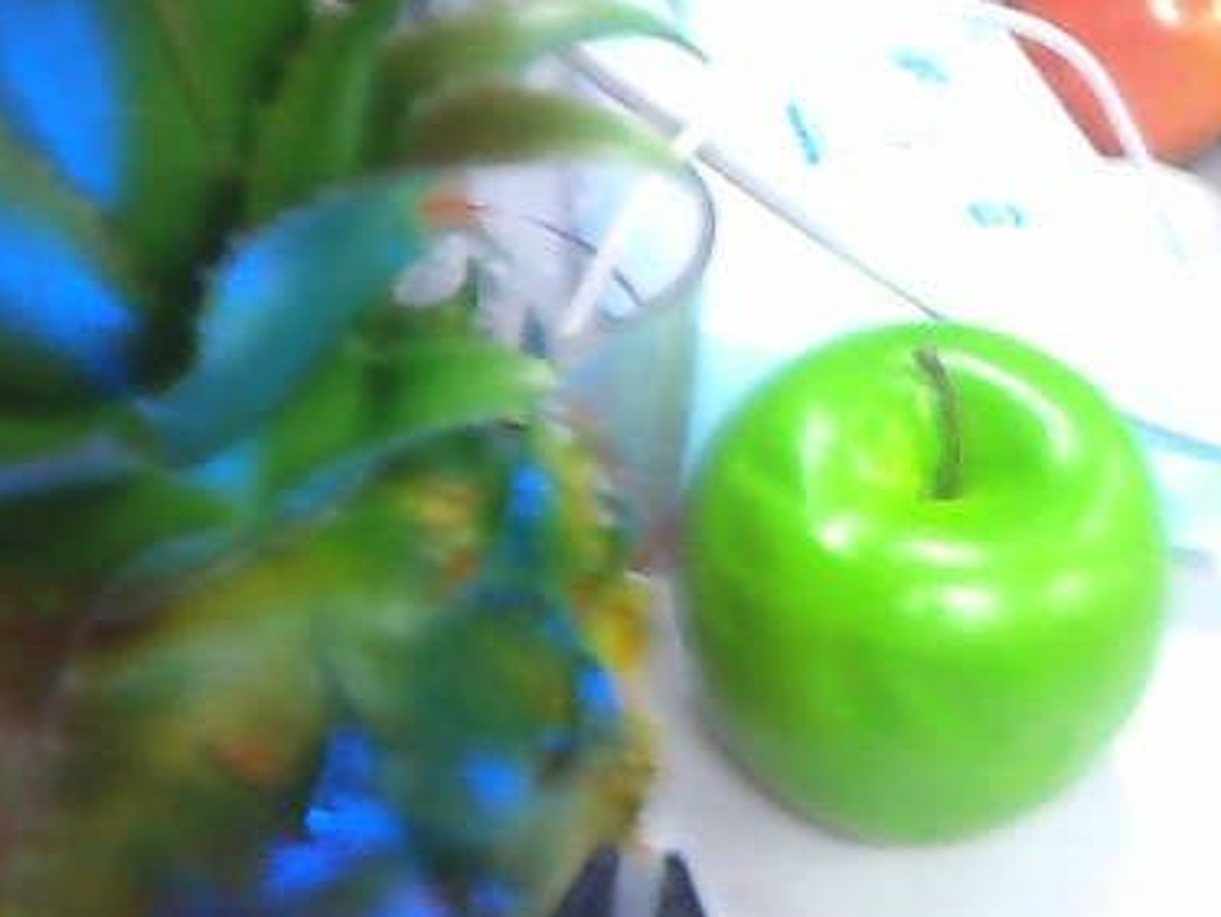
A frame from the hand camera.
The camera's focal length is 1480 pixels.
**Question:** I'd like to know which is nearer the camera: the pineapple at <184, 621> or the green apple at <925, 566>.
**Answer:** the pineapple

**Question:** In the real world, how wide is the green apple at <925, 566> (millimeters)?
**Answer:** 73 mm

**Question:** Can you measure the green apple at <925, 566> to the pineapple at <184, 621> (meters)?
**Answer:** 0.120 m

